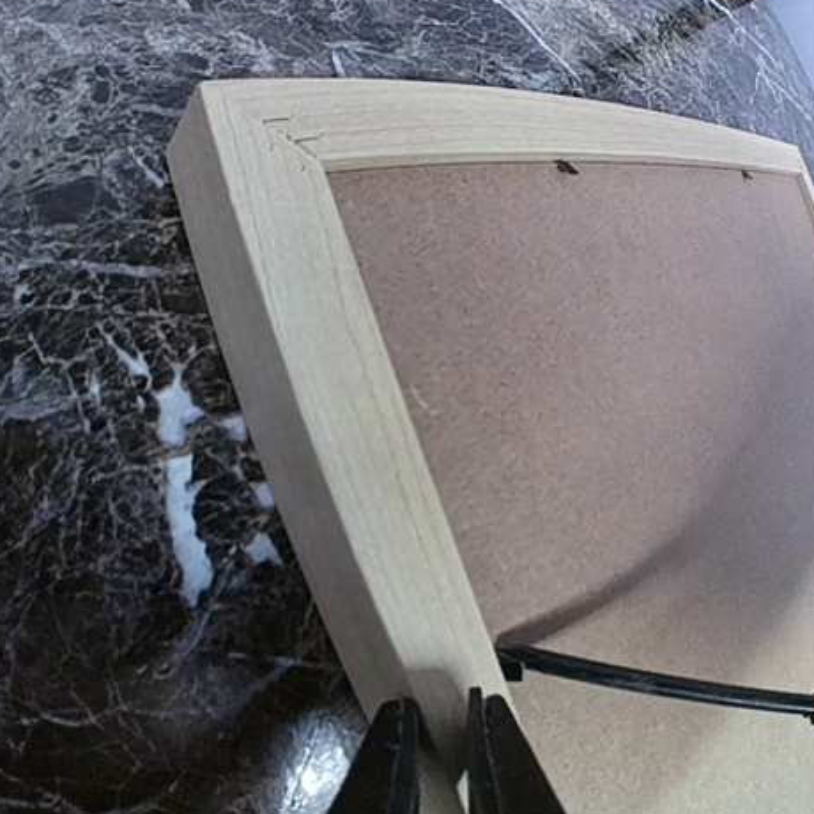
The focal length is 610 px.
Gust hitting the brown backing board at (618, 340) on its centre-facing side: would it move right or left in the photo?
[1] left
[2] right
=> [2] right
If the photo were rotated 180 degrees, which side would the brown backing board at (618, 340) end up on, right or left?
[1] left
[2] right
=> [1] left
